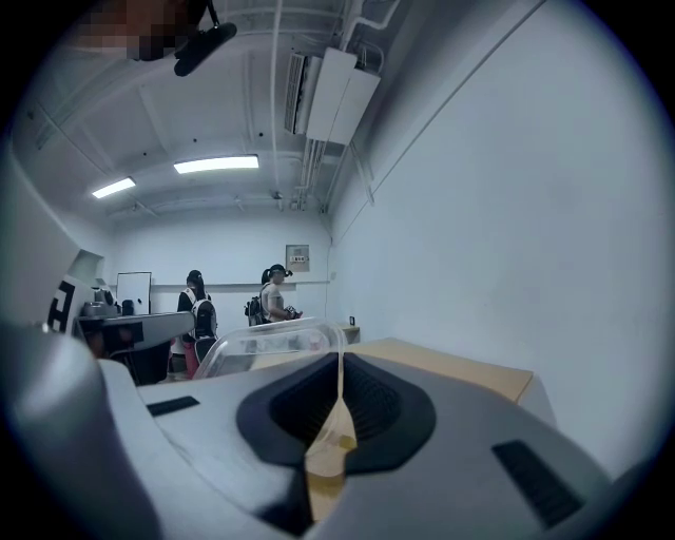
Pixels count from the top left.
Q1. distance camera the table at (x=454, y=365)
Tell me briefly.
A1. Roughly 0.58m from the viewpoint.

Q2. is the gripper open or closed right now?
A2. closed on a utensil

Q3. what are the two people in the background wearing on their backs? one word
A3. backpacks

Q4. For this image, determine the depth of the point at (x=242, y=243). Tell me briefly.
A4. Looks like 2.88m.

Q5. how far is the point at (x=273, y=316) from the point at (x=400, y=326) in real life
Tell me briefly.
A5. It's about 1.34m.

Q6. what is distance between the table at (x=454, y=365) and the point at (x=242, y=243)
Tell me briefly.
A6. About 3.55m, straight-line.

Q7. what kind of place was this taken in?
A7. an indoor room with white walls

